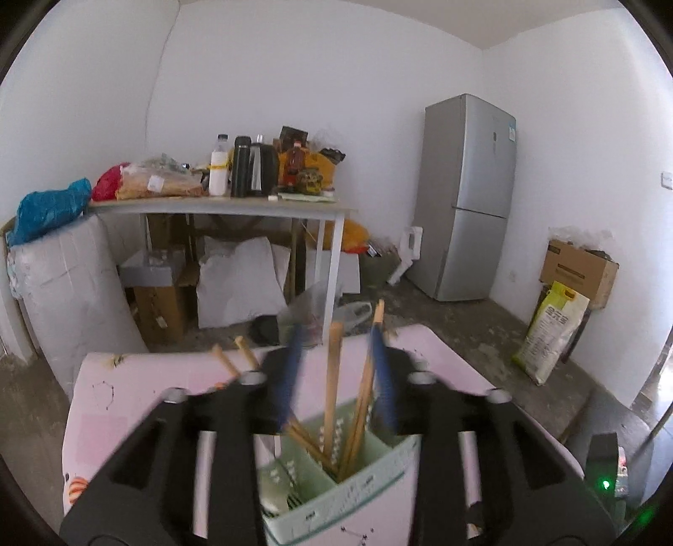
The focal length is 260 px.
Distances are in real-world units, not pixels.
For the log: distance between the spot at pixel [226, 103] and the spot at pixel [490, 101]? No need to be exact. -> ~2.5 metres
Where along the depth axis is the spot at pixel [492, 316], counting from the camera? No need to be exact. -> ~1.8 metres
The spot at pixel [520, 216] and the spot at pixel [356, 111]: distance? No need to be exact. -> ~1.6 metres
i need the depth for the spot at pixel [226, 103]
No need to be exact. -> ~1.7 metres
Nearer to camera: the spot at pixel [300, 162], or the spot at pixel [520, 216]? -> the spot at pixel [300, 162]
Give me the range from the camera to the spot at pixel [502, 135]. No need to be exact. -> ~1.5 metres
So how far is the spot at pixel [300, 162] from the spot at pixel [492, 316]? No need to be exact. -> ~1.8 metres
